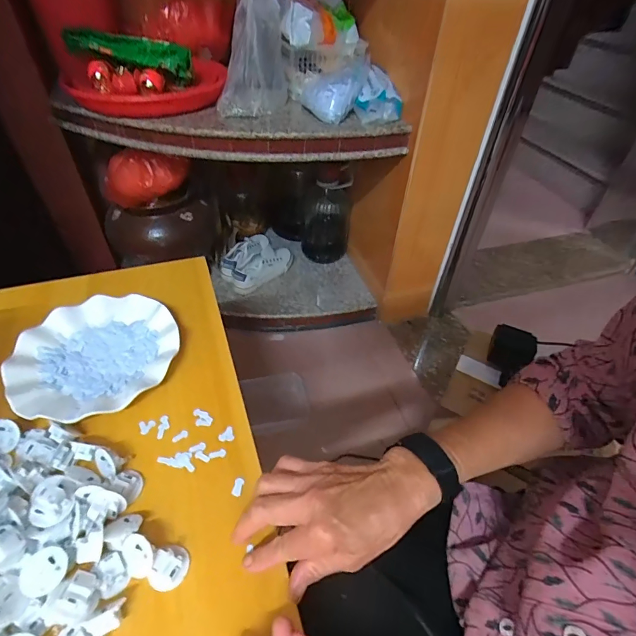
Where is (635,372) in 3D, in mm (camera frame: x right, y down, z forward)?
(232, 39, 286)

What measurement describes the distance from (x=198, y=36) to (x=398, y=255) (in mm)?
802

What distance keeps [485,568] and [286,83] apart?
3.327 ft

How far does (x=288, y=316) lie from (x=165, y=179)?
504 millimetres

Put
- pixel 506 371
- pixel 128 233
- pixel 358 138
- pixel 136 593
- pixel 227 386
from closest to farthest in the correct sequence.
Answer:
pixel 136 593, pixel 227 386, pixel 506 371, pixel 358 138, pixel 128 233

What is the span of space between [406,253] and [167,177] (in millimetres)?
698

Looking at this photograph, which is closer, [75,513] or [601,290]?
[75,513]

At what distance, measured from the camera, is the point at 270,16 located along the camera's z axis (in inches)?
32.38

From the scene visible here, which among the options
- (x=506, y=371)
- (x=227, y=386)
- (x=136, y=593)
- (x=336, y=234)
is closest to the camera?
(x=136, y=593)

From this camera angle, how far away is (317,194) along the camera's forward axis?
130.5 centimetres

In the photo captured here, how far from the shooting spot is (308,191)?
1308 mm

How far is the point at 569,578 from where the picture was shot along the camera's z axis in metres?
0.268

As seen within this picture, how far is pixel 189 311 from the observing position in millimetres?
547

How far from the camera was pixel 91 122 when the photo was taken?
903 mm

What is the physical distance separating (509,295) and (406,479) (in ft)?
4.003

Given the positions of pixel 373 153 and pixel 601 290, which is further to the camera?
pixel 601 290

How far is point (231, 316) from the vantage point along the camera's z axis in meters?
1.190

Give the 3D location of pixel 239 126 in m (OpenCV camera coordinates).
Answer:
(-0.169, -0.412, 0.845)

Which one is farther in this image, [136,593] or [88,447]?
[88,447]

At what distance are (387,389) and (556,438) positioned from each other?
773 mm

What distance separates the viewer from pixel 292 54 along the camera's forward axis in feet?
2.972

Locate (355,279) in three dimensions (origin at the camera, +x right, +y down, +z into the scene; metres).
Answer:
(0.128, -0.131, 1.340)

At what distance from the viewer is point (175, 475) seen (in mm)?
388
